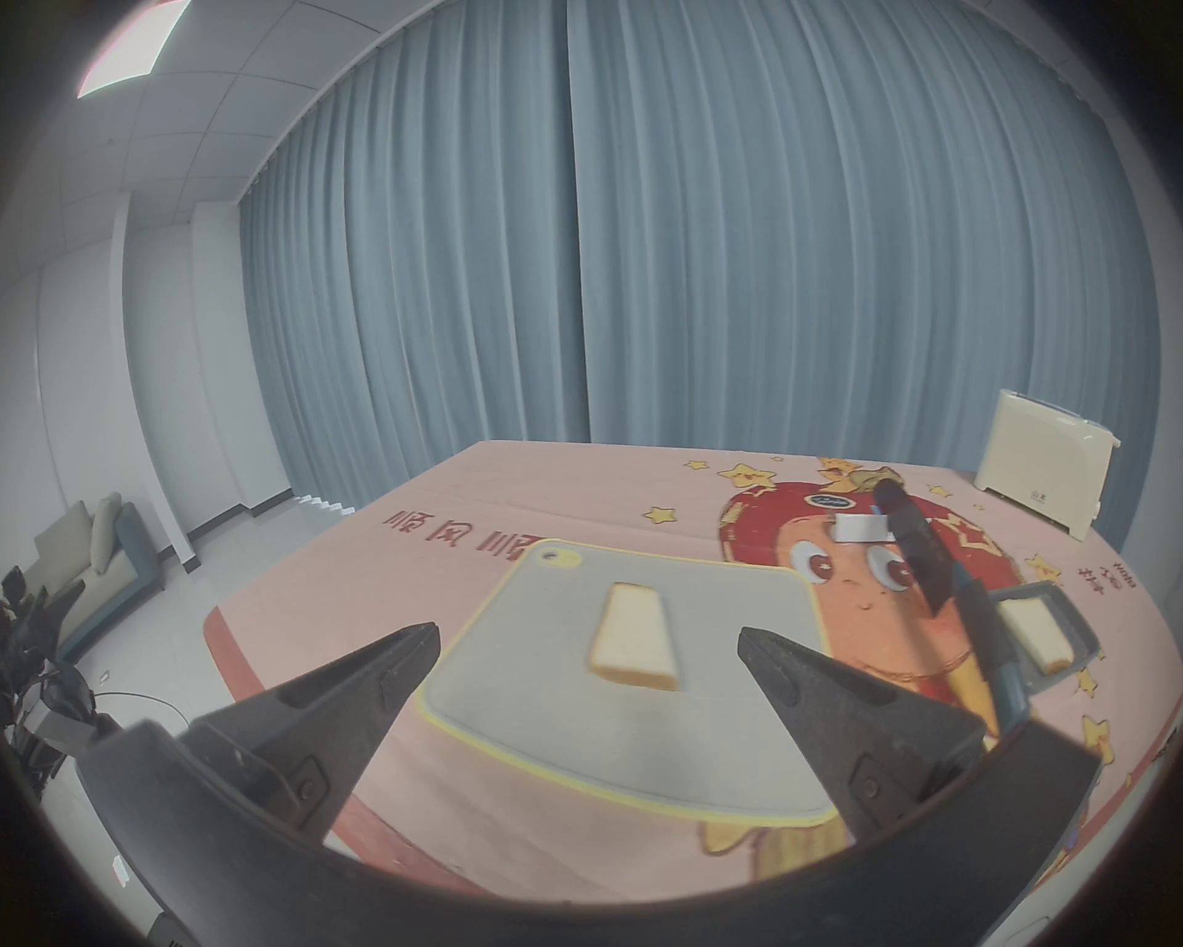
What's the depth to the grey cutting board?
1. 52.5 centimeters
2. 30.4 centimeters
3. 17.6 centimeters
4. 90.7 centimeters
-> 3
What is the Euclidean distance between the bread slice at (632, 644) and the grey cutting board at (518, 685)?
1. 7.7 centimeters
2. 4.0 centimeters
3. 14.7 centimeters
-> 1
